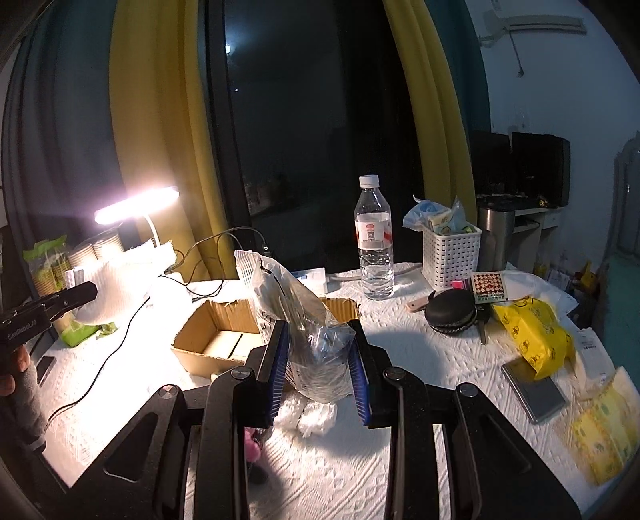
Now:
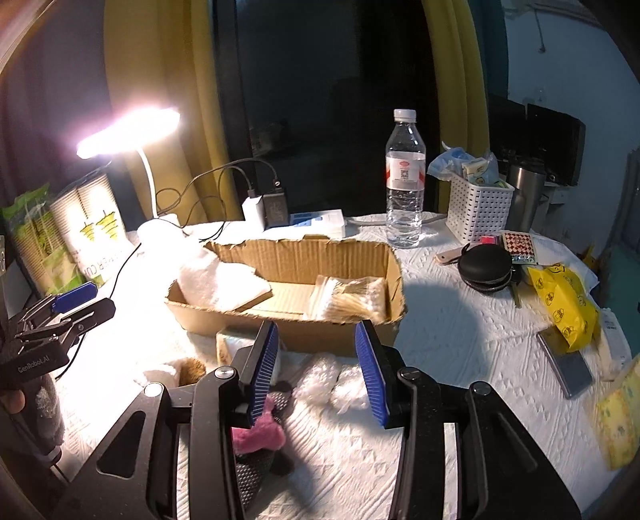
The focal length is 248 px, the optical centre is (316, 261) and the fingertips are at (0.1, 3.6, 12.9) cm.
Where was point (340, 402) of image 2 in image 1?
[304, 427]
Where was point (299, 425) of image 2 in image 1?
[275, 447]
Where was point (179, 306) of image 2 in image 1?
[182, 352]
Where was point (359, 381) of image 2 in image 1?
[318, 411]
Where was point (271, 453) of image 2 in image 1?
[249, 465]
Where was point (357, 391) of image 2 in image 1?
[317, 418]
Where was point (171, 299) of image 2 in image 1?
[176, 346]
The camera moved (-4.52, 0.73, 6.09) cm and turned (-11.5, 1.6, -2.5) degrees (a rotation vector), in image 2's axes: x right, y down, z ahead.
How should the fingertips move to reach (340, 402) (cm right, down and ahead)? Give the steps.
Same point in image 1: (304, 427)
Lens distortion: too large to triangulate
Depth ≈ 18.2 cm
Right of the camera ≈ 2.0 cm
Down from the camera ≈ 11.7 cm
Offset = (right, down, depth) - fingertips = (2.0, 11.7, 18.2) - (0.1, 3.6, 12.9) = (1.9, 8.1, 5.3) cm
Would closing now pinch that exact spot? no
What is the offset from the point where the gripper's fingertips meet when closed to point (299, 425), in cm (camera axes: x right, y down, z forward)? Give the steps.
Same point in image 1: (275, 447)
Lens distortion: too large to triangulate
Depth ≈ 18.9 cm
Right of the camera ≈ -1.5 cm
Down from the camera ≈ 14.9 cm
Offset = (right, down, depth) - fingertips = (-1.5, 14.9, 18.9) - (0.1, 3.6, 12.9) = (-1.6, 11.3, 6.0) cm
Would closing now pinch that exact spot? no
